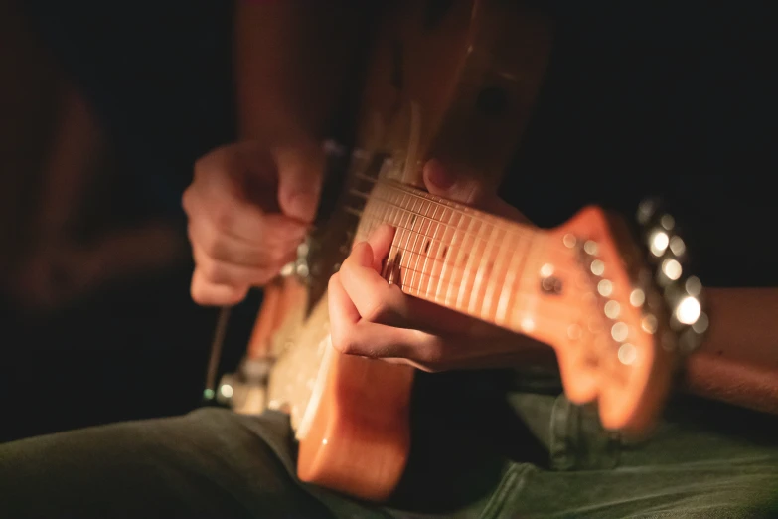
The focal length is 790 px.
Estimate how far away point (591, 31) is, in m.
0.624
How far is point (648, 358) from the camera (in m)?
0.441
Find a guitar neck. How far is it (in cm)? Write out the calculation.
Position in the image: (457, 256)
Edges: (366, 204), (537, 295)
Size in the image = sqrt((537 - 366)^2 + (295 - 204)^2) = 194 px
Actual size: about 13.6 cm
Depth = focal length * actual size / size in the image = 790 * 13.6 / 194 = 55.4 cm
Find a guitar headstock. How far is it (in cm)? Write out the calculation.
Position in the image: (627, 313)
Edges: (627, 432), (641, 204)
Size in the image = sqrt((641 - 627)^2 + (432 - 204)^2) = 228 px
Actual size: about 13.4 cm
Depth = focal length * actual size / size in the image = 790 * 13.4 / 228 = 46.4 cm
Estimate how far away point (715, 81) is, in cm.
60.2
